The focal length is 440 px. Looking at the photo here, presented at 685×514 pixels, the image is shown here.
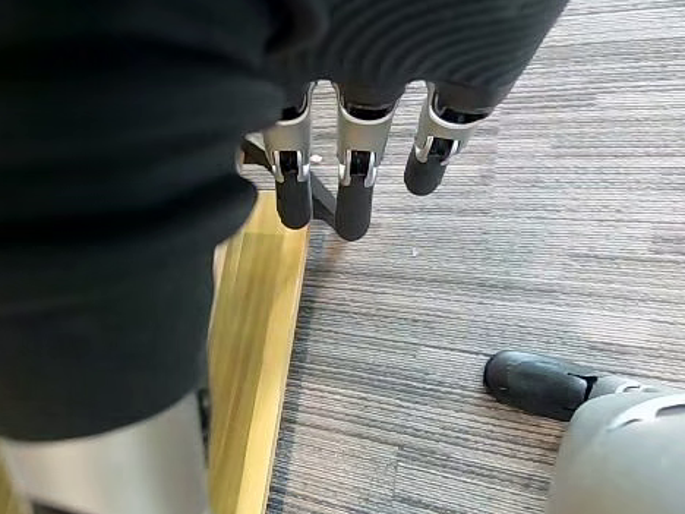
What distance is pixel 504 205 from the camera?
0.568m

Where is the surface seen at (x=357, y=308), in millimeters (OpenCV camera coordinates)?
(20, 68, 597)

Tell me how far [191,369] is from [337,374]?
54.7 centimetres

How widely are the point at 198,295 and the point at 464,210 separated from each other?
0.557 metres

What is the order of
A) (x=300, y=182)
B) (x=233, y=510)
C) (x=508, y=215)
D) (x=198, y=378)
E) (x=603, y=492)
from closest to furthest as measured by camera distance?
(x=198, y=378) → (x=300, y=182) → (x=603, y=492) → (x=233, y=510) → (x=508, y=215)

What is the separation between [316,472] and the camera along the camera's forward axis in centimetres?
57.4

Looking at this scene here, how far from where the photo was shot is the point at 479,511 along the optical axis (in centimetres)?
51.6

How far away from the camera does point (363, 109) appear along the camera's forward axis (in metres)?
0.122

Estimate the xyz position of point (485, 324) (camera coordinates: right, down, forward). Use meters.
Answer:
(0.173, 0.081, 0.550)

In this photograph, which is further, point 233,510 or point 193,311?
point 233,510

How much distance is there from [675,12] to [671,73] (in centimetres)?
8.7

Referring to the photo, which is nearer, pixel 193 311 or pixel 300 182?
pixel 193 311

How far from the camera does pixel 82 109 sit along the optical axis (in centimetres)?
3.9

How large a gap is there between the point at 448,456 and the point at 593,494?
379mm

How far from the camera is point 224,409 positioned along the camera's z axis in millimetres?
501

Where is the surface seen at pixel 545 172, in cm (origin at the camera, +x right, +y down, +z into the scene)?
(25.4, -10.8, 56.2)

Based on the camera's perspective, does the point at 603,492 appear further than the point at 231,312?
No

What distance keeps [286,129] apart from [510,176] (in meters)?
0.511

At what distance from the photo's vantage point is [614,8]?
0.579m

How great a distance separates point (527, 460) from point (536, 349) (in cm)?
12.3

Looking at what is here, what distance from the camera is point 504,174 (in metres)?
0.574

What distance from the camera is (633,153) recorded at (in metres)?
0.541

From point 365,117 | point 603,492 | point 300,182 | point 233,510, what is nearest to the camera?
point 365,117
